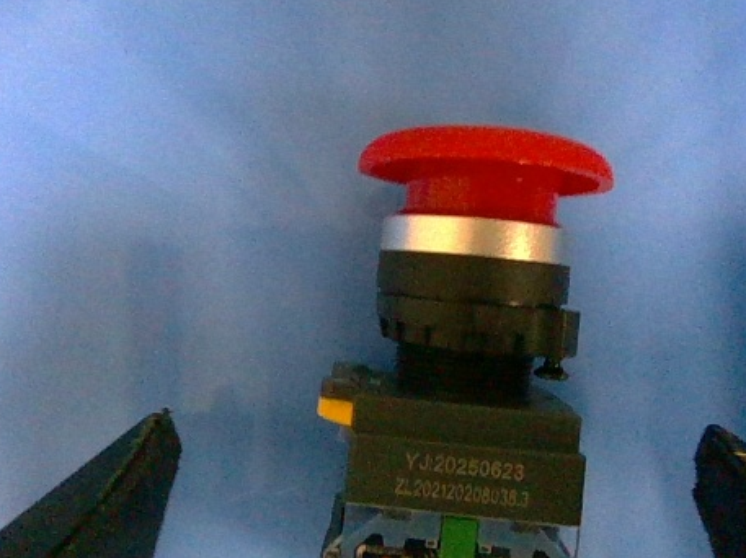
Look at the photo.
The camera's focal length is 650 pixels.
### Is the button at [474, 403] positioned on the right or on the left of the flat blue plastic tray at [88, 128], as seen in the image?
right

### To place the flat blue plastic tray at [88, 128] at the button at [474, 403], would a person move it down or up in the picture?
down

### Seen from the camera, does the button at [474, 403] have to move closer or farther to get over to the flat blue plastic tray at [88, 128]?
farther

